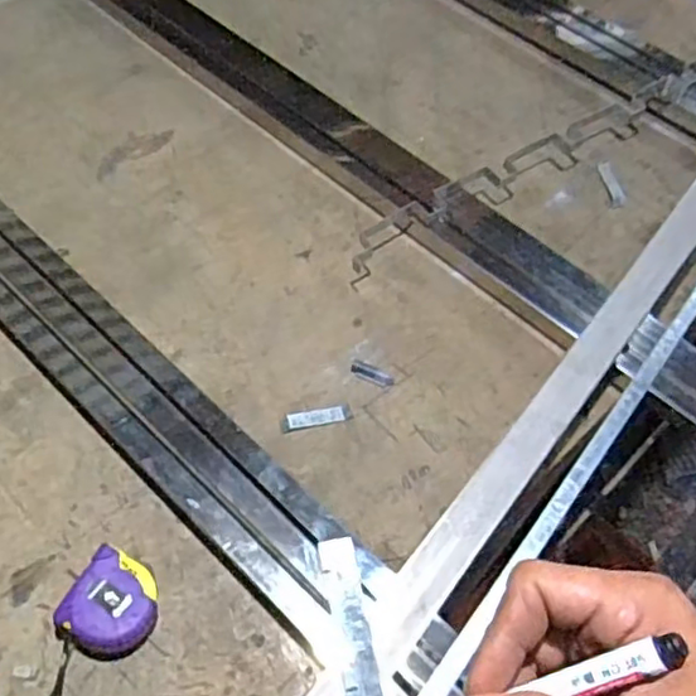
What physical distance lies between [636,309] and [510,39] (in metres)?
0.503

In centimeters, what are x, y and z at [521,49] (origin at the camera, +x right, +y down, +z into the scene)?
(23.6, -40.6, 104.1)

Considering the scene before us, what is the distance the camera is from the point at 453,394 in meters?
0.754

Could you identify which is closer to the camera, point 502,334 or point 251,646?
point 251,646

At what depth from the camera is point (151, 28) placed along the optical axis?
1.031 meters

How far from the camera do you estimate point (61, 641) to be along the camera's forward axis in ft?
1.996

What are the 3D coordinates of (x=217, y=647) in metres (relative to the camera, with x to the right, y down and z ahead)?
(-0.106, 0.243, 0.618)

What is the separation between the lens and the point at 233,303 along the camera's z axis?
2.633ft

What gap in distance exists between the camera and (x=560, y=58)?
3.380ft

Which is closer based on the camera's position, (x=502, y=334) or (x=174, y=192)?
(x=502, y=334)

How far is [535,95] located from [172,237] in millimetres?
505

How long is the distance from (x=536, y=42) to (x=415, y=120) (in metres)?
0.238

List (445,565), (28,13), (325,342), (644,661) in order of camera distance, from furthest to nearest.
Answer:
1. (28,13)
2. (325,342)
3. (445,565)
4. (644,661)

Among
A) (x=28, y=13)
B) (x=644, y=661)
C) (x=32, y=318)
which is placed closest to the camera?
(x=644, y=661)

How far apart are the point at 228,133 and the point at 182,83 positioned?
108 mm

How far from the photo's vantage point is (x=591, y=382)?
705 millimetres

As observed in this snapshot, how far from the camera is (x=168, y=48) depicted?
101.1cm

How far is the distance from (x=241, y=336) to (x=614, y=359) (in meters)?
0.367

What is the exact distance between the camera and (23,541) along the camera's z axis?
657 mm

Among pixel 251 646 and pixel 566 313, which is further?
pixel 566 313

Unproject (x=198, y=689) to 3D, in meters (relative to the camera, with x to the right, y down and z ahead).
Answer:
(-0.118, 0.269, 0.600)

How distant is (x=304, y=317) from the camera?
79.7 cm

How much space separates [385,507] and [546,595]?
416 mm
